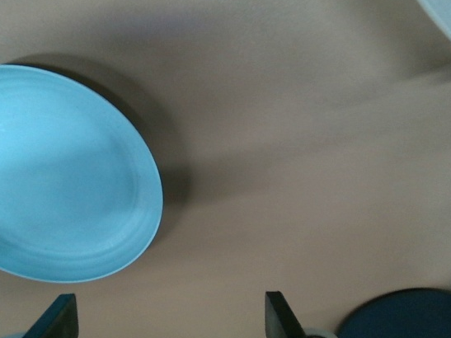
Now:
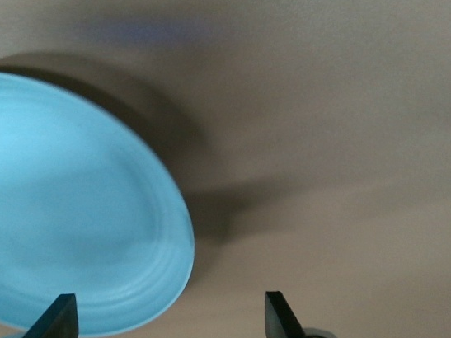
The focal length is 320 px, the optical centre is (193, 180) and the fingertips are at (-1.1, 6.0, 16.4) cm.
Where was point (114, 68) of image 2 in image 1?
[105, 66]
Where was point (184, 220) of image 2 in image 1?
[156, 191]
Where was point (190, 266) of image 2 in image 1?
[157, 226]
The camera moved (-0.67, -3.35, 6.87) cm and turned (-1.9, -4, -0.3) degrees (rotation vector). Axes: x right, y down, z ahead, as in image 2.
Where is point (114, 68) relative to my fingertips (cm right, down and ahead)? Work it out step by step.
Same point in image 1: (105, 66)
Lens distortion: small
Corrected for the turn = (105, 66) rotated by (1.9, 4, 0.3) degrees = (128, 55)
Disparity in x = 128 − 114 = 14 px
Pixels from centre = 128 − 193 = -65 px
Depth = (focal length × move right − pixels from centre × move ahead) / disparity = (320 × (-0.67) − (-65) × 6.87) / 14 = (-214.4 − (-446.55)) / 14 = 232.15 / 14 = 16.6 cm
Right of the camera = (x − centre x) × depth / focal length = (114 − 193) × 16.6 / 320 = -4.1 cm
Down from the camera = (y − centre y) × depth / focal length = (68 − 180) × 16.6 / 320 = -5.8 cm
From the fingertips = (right, down, depth) − fingertips = (-4.1, -5.8, 16.6) − (-1.1, 6.0, 16.4) = (-3.0, -11.8, 0.2) cm
Between the fingers? no
